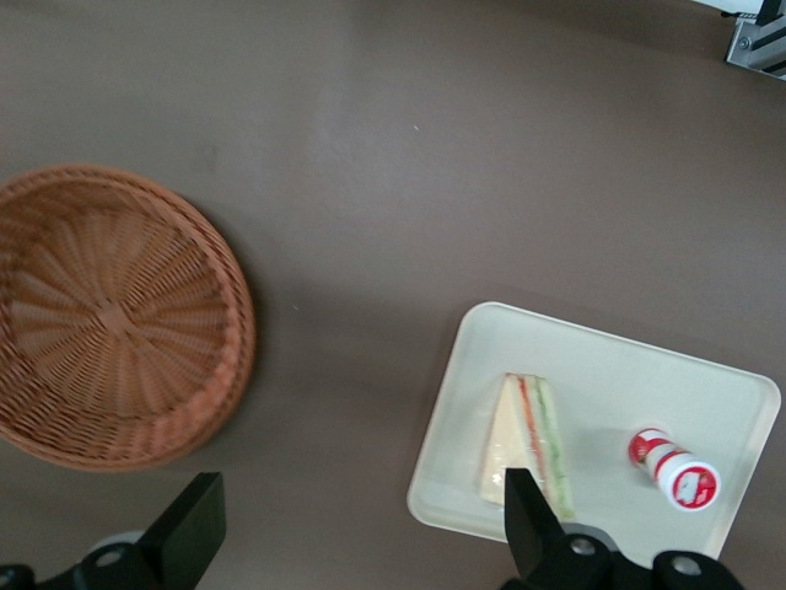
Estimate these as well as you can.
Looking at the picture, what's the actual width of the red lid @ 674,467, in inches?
1.8 inches
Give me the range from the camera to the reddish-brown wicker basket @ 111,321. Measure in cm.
49.5 centimetres
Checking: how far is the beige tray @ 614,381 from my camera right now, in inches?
20.8 inches
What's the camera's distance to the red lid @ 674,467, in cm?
44.8 centimetres
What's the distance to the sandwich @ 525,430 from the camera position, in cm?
52.1 centimetres
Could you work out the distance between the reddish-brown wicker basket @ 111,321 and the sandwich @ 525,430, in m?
0.456 metres
